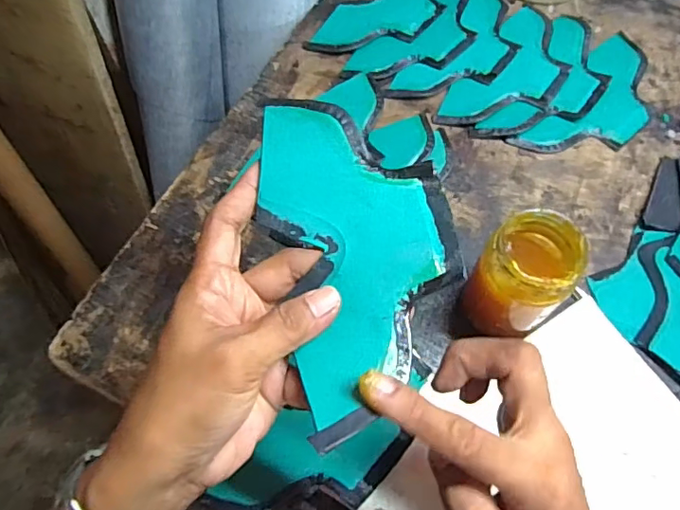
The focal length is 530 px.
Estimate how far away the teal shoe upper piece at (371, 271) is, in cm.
25.8
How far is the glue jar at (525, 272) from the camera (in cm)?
36.9
